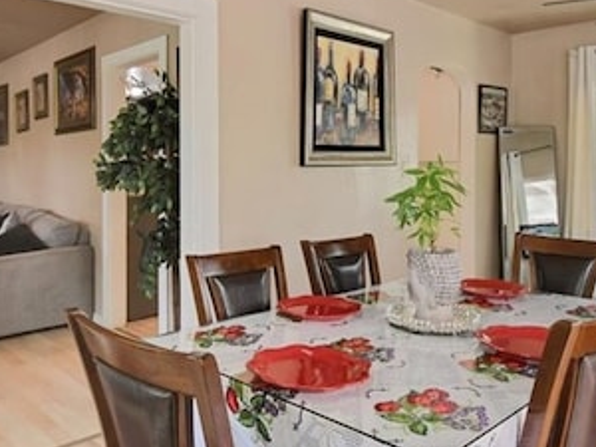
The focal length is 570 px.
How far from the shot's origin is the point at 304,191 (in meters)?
3.50

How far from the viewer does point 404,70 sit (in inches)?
165

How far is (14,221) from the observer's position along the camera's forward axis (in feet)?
16.0

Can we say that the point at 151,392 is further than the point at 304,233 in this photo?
No

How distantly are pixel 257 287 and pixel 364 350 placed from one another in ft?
2.50

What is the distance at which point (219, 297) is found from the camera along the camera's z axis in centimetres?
216

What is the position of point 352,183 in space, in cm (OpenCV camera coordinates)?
(35, -28, 383)

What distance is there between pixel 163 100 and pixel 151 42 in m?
0.67

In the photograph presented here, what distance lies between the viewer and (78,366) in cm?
364

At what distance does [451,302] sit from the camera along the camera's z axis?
6.19 ft

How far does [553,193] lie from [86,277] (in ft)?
13.3

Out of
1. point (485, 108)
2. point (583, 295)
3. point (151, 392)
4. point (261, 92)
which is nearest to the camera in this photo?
point (151, 392)

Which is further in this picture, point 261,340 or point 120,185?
point 120,185

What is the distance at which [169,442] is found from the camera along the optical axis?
1027 mm

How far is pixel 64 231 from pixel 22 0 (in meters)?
1.80

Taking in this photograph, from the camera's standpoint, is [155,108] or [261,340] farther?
[155,108]

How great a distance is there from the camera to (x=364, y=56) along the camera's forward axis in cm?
380

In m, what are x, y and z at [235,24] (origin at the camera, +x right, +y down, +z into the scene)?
(-0.34, -1.08, 3.01)

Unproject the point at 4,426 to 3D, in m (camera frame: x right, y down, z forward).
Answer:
(-1.43, 0.98, 2.77)

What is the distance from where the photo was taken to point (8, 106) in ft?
19.0

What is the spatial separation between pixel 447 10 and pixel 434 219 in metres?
3.29

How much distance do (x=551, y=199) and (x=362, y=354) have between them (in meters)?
4.21

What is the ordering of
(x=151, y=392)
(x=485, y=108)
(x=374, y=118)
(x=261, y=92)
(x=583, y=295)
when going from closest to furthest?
1. (x=151, y=392)
2. (x=583, y=295)
3. (x=261, y=92)
4. (x=374, y=118)
5. (x=485, y=108)
